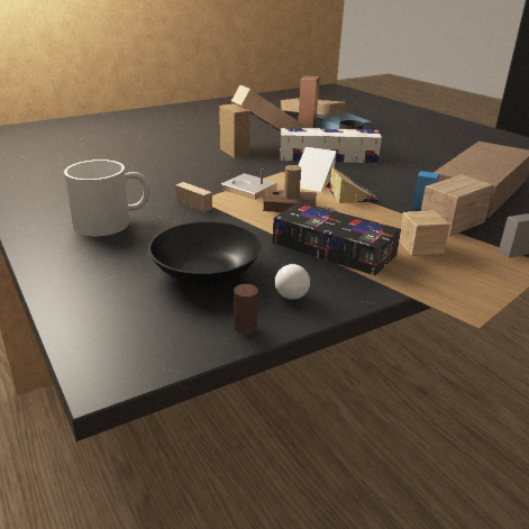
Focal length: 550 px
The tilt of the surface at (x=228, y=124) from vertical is 0°.
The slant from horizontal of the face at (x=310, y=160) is 32°.
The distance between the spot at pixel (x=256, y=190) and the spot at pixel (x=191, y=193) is 12 cm.
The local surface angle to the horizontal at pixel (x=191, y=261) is 2°.
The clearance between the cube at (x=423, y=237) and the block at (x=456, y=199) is 3 cm.
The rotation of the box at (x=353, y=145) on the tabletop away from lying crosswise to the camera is 2°.
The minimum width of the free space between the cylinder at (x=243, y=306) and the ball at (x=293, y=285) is 5 cm.
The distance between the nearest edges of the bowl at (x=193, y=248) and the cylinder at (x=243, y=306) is 5 cm.
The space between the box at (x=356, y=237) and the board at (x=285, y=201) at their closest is 5 cm.
